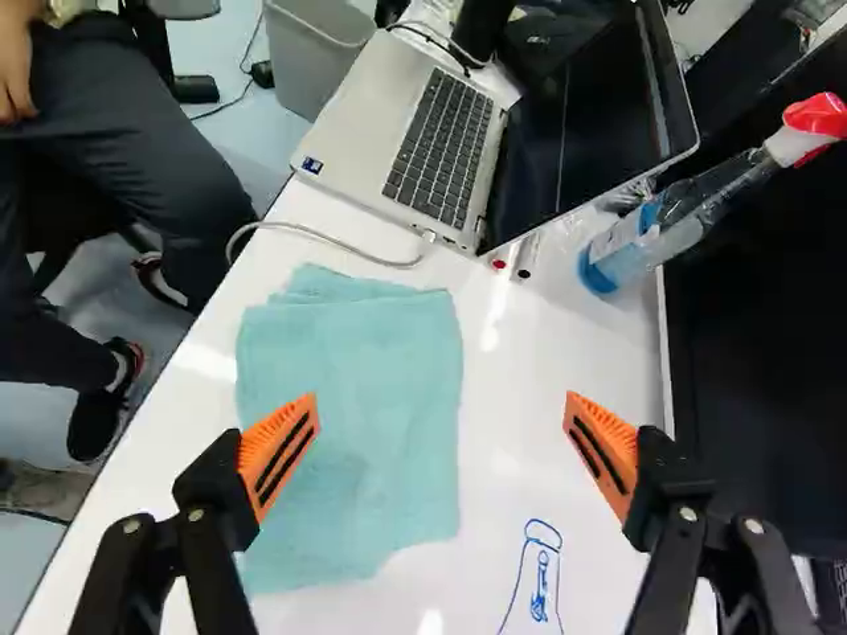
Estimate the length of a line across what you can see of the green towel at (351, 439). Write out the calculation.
True size: about 24.6 cm
Opposite edges: (345, 275), (357, 578)
Size in pixels = sqrt((357 - 345)^2 + (578 - 275)^2) = 303 px
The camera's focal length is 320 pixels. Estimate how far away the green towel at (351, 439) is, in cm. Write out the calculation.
Distance from the camera = focal length * true size / size in pixels = 320 * 24.6 / 303 = 26.0 cm
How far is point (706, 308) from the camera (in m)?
0.37
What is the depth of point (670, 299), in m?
0.43
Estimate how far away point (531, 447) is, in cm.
33.1
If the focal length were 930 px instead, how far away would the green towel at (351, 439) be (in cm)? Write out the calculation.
Distance from the camera = focal length * true size / size in pixels = 930 * 24.6 / 303 = 75.5 cm
